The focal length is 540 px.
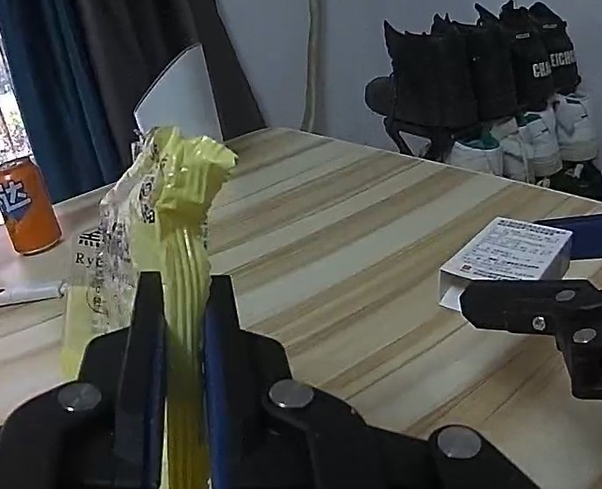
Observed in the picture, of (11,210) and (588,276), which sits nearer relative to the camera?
(588,276)

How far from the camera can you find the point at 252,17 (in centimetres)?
149.7

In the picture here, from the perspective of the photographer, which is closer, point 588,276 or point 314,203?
point 588,276

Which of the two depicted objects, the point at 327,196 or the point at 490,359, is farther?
the point at 327,196

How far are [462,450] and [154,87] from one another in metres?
0.66

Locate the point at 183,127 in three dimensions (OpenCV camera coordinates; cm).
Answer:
(-15.1, -15.2, 68.0)

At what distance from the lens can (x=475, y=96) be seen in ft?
2.69

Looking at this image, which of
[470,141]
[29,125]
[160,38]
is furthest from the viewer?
[160,38]

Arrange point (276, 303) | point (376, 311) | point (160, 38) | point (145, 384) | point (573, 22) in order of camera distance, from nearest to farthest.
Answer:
1. point (145, 384)
2. point (376, 311)
3. point (276, 303)
4. point (573, 22)
5. point (160, 38)

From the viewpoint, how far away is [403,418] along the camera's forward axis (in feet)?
0.91

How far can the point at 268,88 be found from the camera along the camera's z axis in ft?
5.22

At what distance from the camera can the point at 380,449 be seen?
7.4 cm

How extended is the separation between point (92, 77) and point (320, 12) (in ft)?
2.53

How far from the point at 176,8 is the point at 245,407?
1.44 metres

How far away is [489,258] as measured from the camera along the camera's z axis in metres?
0.21

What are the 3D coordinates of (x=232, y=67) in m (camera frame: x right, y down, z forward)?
(-0.189, -0.503, 1.480)

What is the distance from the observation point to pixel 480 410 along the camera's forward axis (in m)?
0.27

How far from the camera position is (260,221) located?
55.6cm

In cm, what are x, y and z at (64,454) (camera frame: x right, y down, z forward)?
(-3.1, 3.1, 6.7)

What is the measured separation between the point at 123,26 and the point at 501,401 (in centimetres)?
127.1

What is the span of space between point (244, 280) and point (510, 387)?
0.808ft

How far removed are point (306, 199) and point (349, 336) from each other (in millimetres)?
256

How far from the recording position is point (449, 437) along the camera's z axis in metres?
0.08
